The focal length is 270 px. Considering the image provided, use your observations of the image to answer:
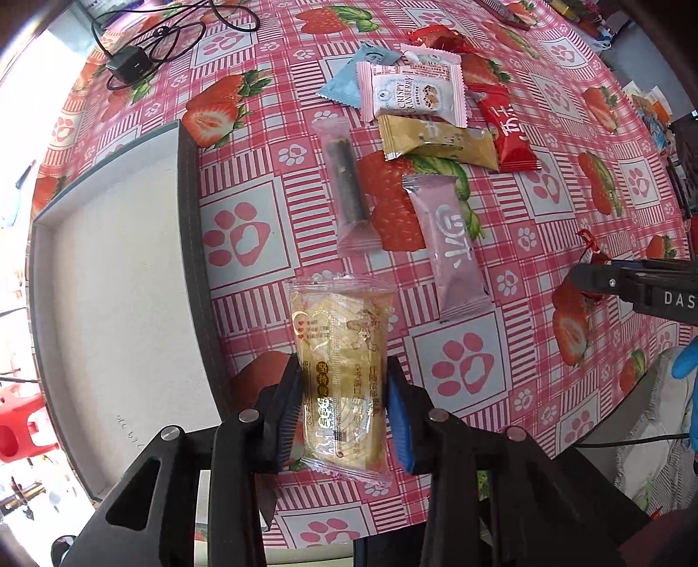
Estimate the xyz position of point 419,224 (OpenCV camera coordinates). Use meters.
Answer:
(0.047, -0.045, 0.159)

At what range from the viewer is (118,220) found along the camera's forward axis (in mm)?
149

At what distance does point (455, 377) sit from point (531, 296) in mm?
84

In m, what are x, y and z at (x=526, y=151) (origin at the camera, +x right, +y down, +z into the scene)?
(0.143, -0.114, 0.151)

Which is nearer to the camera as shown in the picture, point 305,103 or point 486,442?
point 486,442

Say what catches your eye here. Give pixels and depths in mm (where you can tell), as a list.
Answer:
- red stool (17,431)
- pink cranberry packet (415,89): 141 mm
- blue packet (350,76): 152 mm
- grey tray (191,244): 133 mm
- red bar (508,130): 149 mm
- gold packet (441,139): 151 mm

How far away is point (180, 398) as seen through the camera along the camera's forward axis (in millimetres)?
147

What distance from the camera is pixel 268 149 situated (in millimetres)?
159

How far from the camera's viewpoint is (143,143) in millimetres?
129

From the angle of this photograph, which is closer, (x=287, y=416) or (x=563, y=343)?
(x=287, y=416)

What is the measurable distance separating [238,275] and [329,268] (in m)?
0.056

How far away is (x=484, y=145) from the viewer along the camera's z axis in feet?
0.523

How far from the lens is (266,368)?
0.510 feet

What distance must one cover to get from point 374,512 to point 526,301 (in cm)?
19.2

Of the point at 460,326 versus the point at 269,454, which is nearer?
the point at 269,454

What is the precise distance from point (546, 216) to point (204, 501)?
1.155 ft

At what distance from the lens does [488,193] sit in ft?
0.538

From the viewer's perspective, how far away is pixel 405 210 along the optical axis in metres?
0.162
